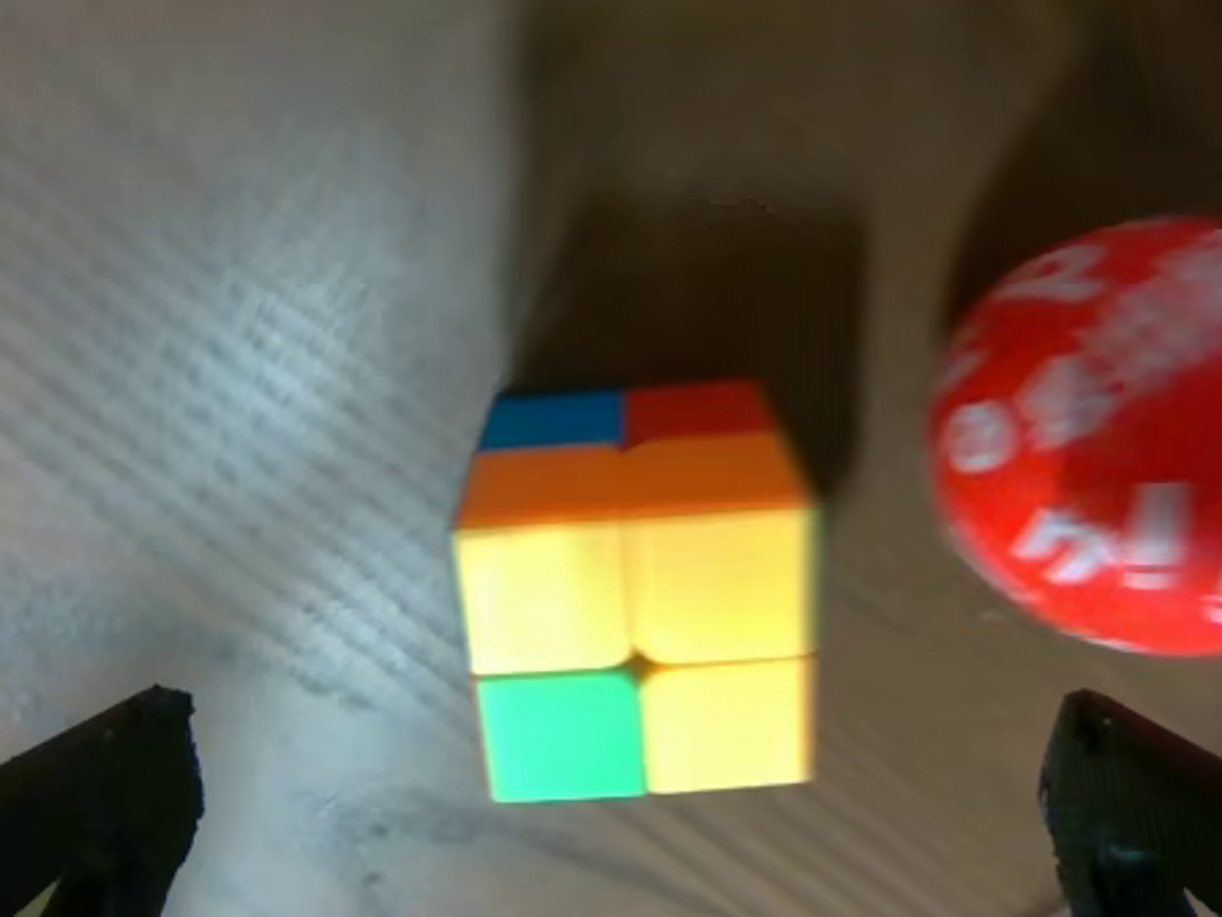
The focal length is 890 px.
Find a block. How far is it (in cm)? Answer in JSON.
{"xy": [560, 721], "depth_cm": 13.2}
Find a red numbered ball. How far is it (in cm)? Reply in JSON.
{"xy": [1179, 429], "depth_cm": 10.8}
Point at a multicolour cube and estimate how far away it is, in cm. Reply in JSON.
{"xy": [639, 511], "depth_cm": 12.1}
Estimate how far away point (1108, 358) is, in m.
0.113
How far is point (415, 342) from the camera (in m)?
0.162
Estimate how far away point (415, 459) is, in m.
0.171
